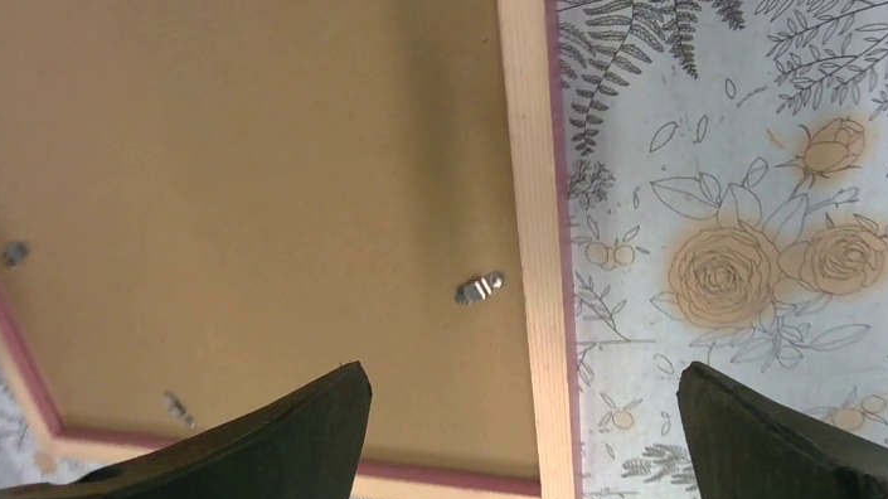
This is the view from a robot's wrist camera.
[request] The brown board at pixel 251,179 sits on which side of the fingers, left or right?
[reply] Left
[request] The small metal clip at pixel 474,290 sits on which side of the fingers, left or right?
[reply] Left
[request] How far does the hand need to go straight ahead to be even with the brown board? A rough figure will do. Spell it out.
[reply] Eleven centimetres
[request] Camera distance of the small metal clip at pixel 474,290? A rough figure will do. Spell it out.
[reply] Twenty-three centimetres
